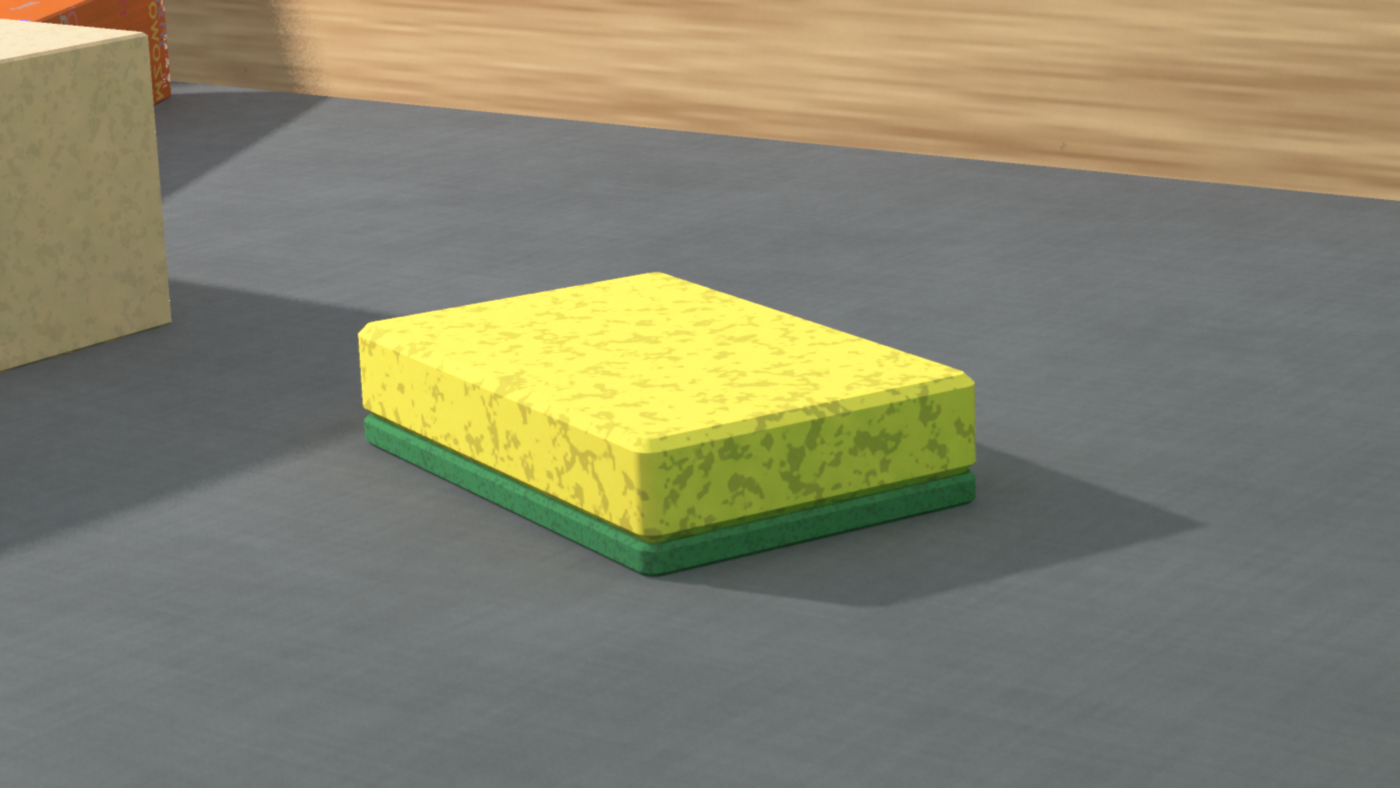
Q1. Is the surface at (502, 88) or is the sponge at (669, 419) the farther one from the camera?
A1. Of the pair the surface at (502, 88) and the sponge at (669, 419), the one farther out is the surface at (502, 88).

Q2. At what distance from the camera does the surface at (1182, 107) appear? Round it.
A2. As far as I can tell, the surface at (1182, 107) is 90 centimeters from the camera.

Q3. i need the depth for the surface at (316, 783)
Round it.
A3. The z-distance from the camera to the surface at (316, 783) is 47 centimeters.

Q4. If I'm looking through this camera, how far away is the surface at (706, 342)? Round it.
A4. Measured from the camera, the surface at (706, 342) is 61 centimeters away.

